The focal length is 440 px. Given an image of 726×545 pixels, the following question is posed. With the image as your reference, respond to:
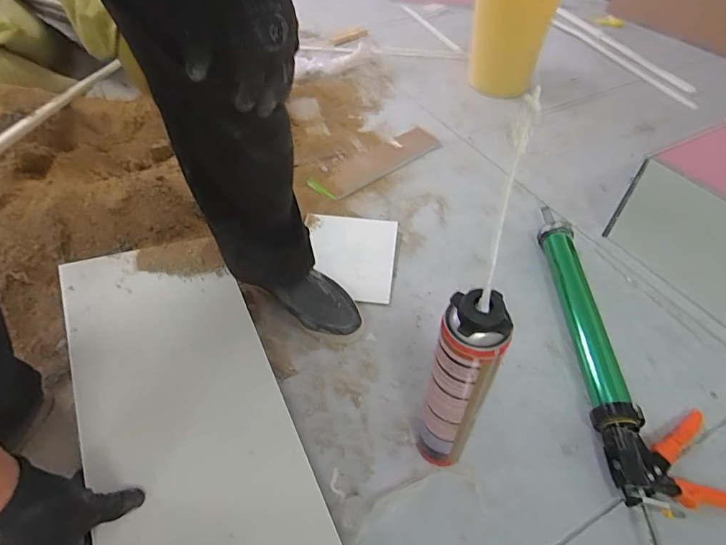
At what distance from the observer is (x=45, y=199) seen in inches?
30.27

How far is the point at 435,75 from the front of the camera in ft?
4.109

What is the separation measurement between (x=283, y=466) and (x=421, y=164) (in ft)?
2.434

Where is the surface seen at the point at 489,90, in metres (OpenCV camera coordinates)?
(0.349, -0.499, 1.206)

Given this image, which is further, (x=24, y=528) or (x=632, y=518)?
(x=632, y=518)

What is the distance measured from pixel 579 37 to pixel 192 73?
1.413m

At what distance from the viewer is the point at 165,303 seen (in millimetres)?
634

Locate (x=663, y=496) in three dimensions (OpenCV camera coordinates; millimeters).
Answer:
(339, 252, 495)

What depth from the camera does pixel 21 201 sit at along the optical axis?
772 mm

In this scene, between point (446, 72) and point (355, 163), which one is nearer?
point (355, 163)

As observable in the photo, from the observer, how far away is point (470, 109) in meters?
1.134

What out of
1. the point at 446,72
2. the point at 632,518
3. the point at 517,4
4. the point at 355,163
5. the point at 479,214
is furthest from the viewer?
the point at 446,72

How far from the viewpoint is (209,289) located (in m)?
0.657

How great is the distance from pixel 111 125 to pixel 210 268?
1.860 ft

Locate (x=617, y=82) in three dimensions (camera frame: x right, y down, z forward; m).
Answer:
(0.745, -0.557, 1.284)

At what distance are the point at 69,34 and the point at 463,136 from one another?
1282 mm

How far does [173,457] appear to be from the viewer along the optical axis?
50.1 cm

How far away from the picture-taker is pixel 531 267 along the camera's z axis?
793 millimetres

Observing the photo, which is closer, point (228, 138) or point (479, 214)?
point (228, 138)

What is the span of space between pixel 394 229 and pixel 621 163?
582 mm

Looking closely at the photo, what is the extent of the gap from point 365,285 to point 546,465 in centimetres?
38.6

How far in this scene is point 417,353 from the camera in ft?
2.303

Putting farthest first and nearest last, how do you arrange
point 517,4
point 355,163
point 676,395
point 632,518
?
point 517,4
point 355,163
point 676,395
point 632,518
